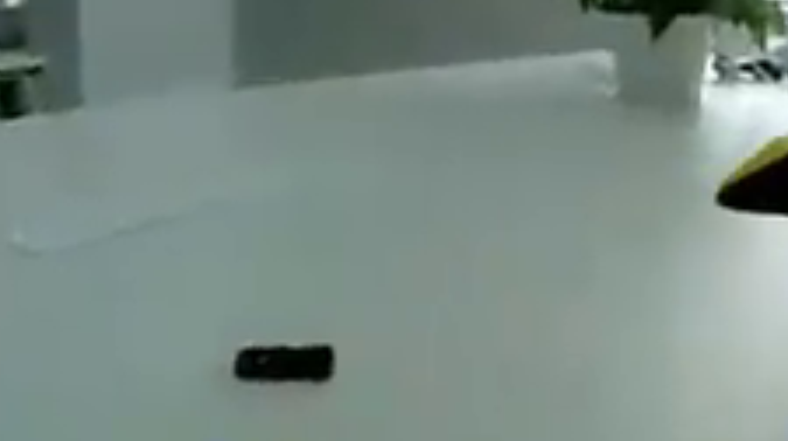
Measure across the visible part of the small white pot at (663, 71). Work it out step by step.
Physical size ≈ 13.4 cm
Opposite edges: (614, 64), (705, 64)
Apparent size = 705 − 614 = 91 px
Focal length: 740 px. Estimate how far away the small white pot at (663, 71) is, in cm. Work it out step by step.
Depth = focal length × physical size / apparent size = 740 × 13.4 / 91 = 109.0 cm
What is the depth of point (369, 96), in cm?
111.5
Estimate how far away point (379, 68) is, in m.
3.355
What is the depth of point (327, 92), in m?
1.148
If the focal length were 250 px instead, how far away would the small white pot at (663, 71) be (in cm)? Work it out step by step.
Depth = focal length × physical size / apparent size = 250 × 13.4 / 91 = 36.8 cm
